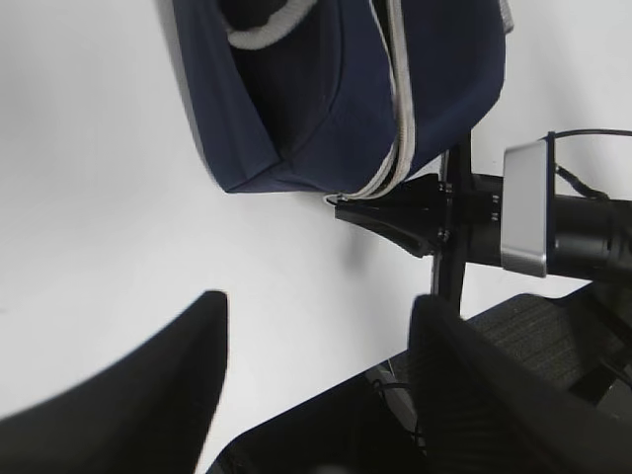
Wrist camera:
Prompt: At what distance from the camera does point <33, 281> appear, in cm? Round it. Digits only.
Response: 35

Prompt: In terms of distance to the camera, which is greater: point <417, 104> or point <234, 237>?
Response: point <234, 237>

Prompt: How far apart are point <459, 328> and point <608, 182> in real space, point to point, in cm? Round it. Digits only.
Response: 56

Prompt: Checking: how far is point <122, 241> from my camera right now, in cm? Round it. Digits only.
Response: 37

